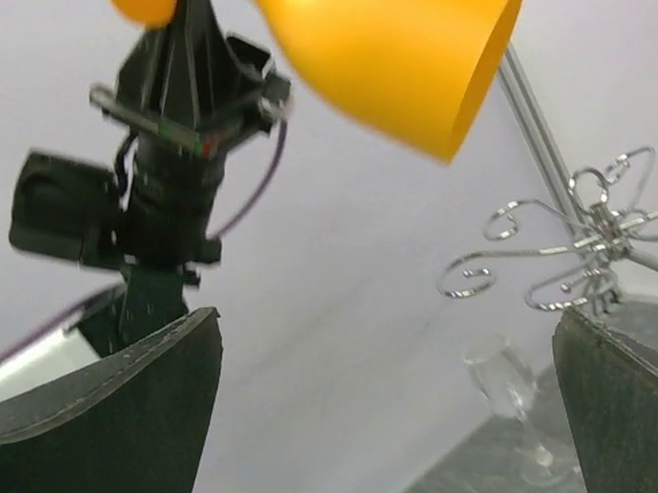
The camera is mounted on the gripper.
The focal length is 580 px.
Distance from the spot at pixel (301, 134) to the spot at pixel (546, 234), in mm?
Approximately 438 millimeters.
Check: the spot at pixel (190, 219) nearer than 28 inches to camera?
yes
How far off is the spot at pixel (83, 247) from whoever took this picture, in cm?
The depth is 40.3 centimeters.
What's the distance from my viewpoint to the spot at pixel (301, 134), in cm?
Maybe 79.2 centimeters.
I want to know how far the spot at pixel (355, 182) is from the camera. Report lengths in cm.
It's 81.8 centimeters away.
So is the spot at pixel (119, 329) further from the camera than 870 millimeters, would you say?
no
